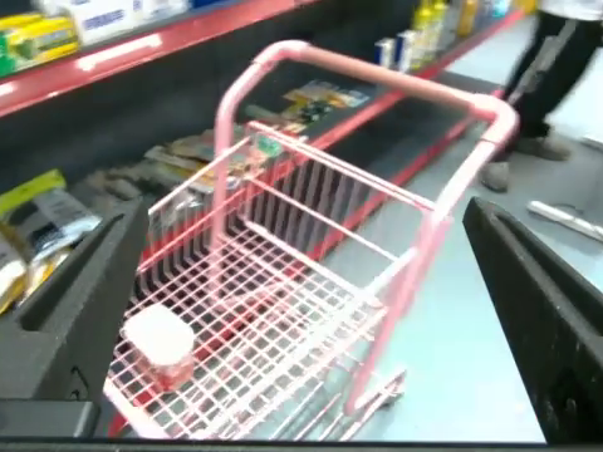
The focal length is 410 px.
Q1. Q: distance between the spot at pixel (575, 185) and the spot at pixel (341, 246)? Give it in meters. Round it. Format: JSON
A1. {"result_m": 1.1}

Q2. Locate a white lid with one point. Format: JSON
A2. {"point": [162, 345]}

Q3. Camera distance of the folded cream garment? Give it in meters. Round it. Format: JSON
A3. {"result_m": null}

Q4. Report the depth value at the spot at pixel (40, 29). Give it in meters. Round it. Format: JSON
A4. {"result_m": 0.6}

